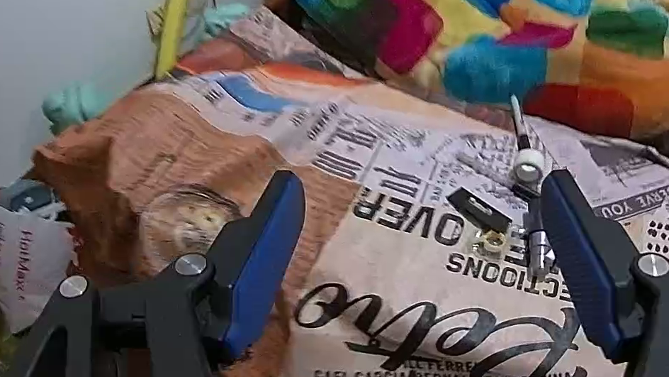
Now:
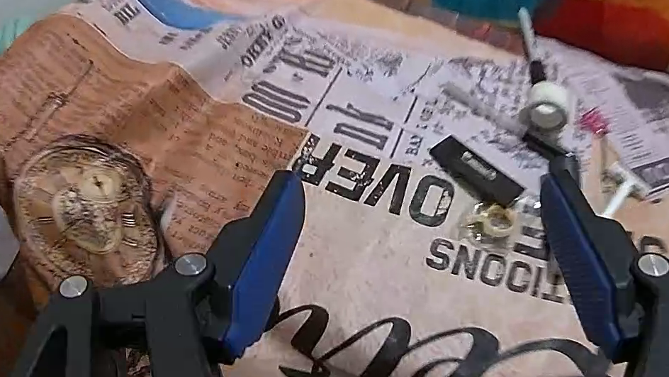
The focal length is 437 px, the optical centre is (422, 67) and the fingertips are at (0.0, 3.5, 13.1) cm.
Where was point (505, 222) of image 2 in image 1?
[498, 242]
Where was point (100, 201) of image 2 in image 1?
[212, 230]
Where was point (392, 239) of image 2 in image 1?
[423, 253]
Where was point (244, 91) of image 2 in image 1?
[313, 158]
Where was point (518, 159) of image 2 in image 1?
[508, 202]
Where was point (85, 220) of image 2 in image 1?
[201, 243]
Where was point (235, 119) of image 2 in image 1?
[308, 177]
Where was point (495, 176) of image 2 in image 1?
[491, 212]
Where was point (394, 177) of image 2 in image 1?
[423, 215]
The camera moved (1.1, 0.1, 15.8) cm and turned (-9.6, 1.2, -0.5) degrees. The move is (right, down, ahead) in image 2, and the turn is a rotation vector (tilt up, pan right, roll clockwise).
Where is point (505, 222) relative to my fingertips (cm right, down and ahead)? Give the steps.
Same point in image 1: (498, 242)
Lens distortion: too large to triangulate
Estimated depth ≈ 28.5 cm
Right of the camera ≈ 5.7 cm
Down from the camera ≈ 10.7 cm
From the fingertips = (right, down, depth) - fingertips = (5.7, 10.7, 28.5) - (0.0, 3.5, 13.1) = (5.7, 7.2, 15.4) cm
Between the fingers? no
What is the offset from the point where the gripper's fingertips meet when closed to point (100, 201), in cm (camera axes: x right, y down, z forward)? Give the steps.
Same point in image 1: (212, 230)
Lens distortion: too large to triangulate
Estimated depth ≈ 24.2 cm
Right of the camera ≈ -23.4 cm
Down from the camera ≈ 9.7 cm
From the fingertips = (right, down, depth) - fingertips = (-23.4, 9.7, 24.2) - (0.0, 3.5, 13.1) = (-23.4, 6.2, 11.1) cm
Between the fingers? no
